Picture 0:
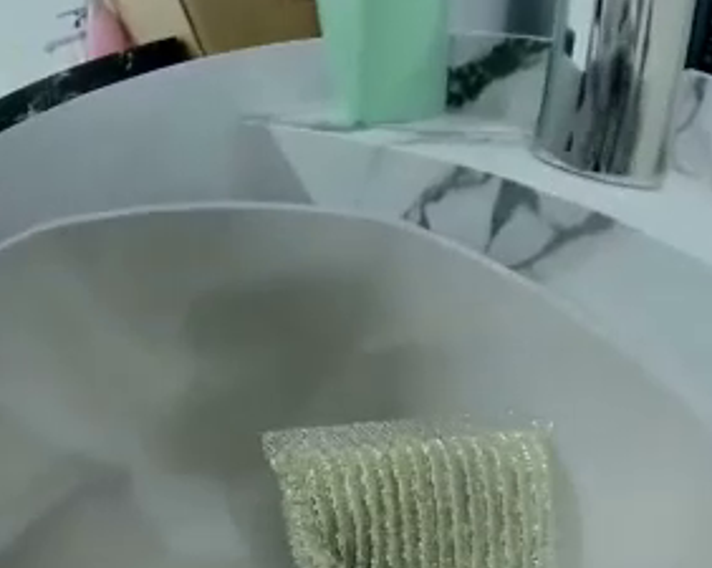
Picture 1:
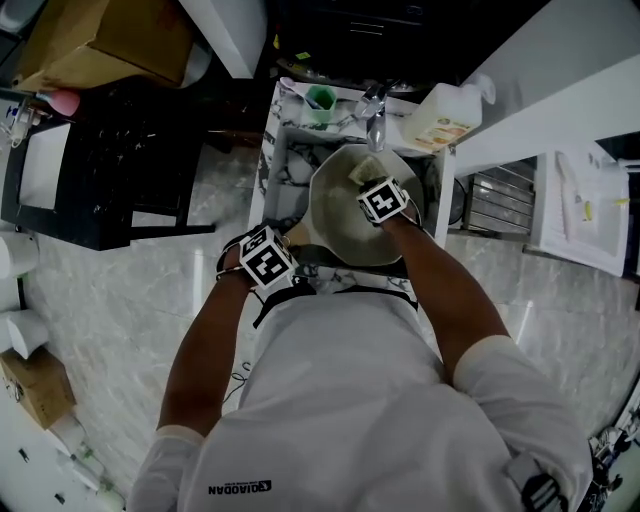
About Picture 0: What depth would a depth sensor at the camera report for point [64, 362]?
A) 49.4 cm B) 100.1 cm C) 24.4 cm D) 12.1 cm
D
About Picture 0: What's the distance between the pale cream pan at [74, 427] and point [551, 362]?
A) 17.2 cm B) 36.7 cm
A
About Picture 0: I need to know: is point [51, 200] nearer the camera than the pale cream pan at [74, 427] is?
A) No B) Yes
A
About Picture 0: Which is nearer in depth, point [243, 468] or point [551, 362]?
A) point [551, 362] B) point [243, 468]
A
